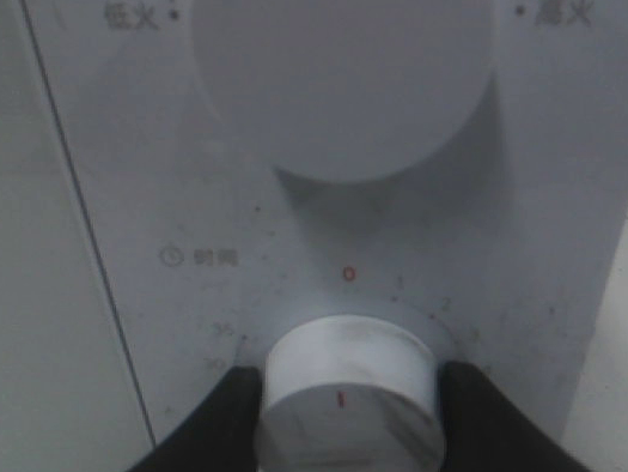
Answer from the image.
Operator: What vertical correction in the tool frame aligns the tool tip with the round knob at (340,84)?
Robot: 2.6 in up.
